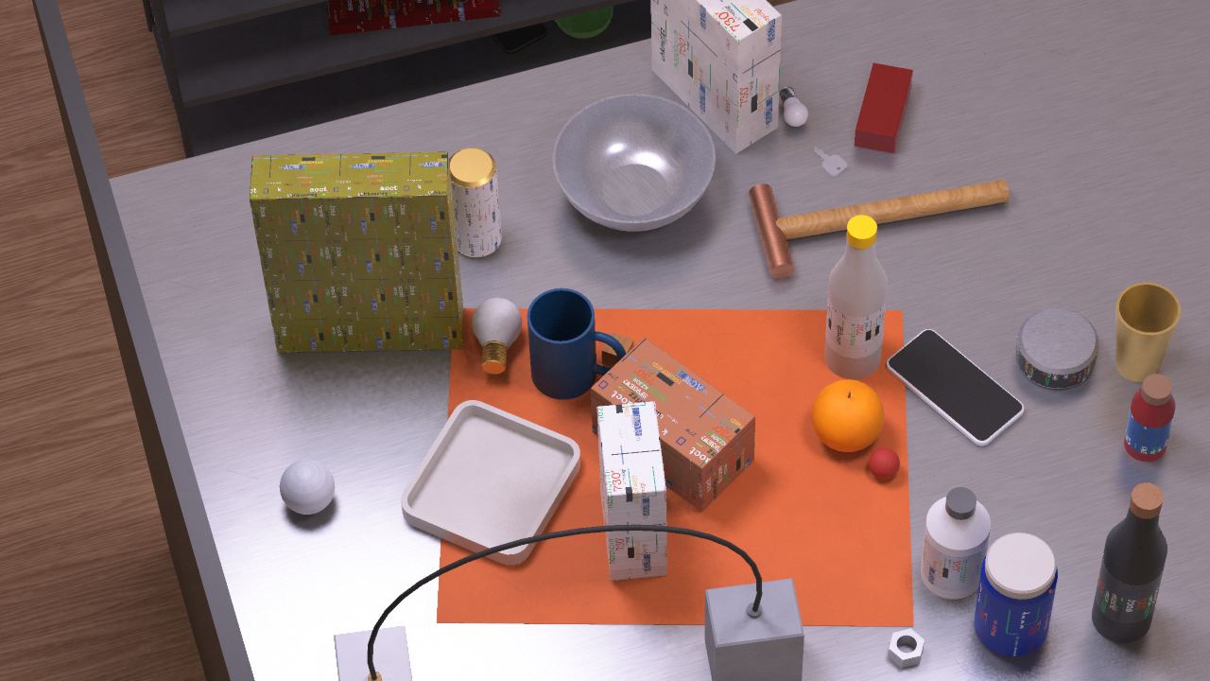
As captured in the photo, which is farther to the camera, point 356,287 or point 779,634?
point 356,287

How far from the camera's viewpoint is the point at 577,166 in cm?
367.2

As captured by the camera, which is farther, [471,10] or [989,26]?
[471,10]

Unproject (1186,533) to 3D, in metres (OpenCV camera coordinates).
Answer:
(0.594, 0.197, 3.417)

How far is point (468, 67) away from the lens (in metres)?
4.79

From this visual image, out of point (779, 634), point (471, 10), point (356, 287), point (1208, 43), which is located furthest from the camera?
point (471, 10)

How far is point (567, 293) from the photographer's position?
11.414ft

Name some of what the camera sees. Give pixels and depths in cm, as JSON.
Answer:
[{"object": "ball", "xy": [306, 486], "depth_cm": 340.9}, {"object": "bottle", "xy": [856, 305], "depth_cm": 341.8}]

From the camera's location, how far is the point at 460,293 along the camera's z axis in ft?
11.65

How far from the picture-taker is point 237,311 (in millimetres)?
3599

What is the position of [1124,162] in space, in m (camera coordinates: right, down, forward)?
(0.573, -0.196, 3.687)

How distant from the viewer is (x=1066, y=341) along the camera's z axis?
351.1 cm

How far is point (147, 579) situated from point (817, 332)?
116.7cm

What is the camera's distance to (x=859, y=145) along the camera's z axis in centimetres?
370.2

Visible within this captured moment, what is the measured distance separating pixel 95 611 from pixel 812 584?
4.155 feet

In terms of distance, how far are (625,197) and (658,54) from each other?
0.588 feet

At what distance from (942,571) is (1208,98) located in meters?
0.72

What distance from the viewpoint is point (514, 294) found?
3.60 meters
